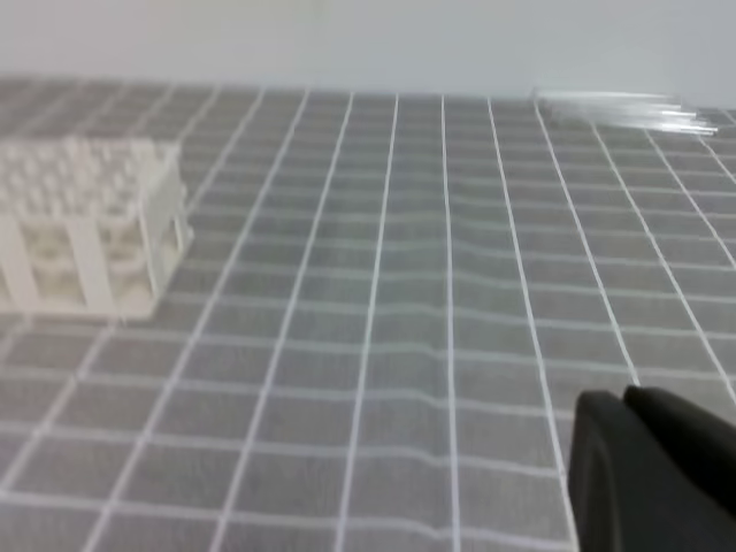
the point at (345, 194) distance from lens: 532 mm
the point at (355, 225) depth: 489 mm
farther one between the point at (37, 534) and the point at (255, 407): the point at (255, 407)
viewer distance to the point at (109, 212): 363 mm
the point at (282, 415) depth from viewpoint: 330 mm
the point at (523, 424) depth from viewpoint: 329 mm
